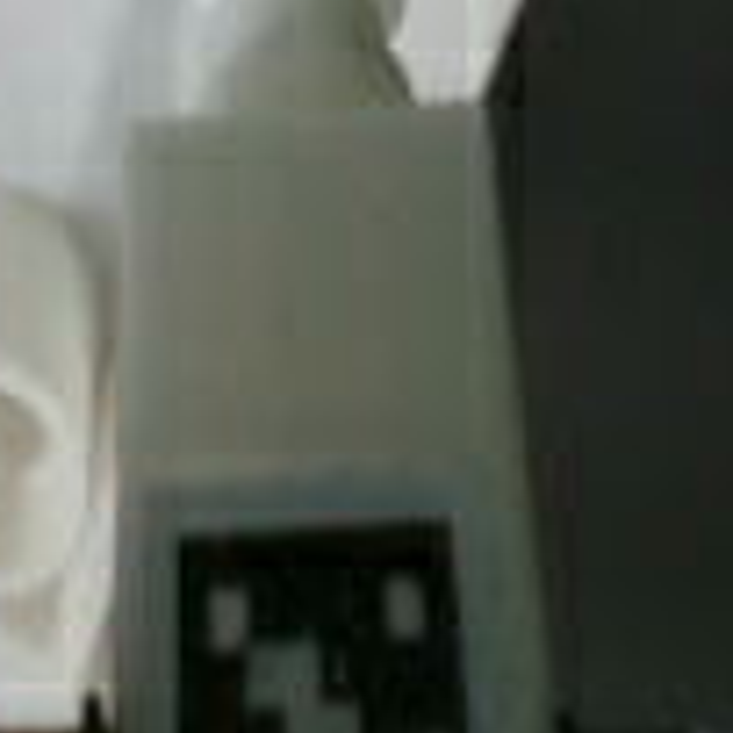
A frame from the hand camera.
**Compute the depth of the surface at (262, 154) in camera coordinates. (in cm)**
8.5 centimetres

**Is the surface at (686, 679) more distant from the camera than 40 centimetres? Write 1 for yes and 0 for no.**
0

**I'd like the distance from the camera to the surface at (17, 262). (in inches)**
7.6 inches

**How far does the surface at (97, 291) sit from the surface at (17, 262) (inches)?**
0.8 inches

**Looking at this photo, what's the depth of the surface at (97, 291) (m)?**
0.211 metres

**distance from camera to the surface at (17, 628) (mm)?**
211 millimetres

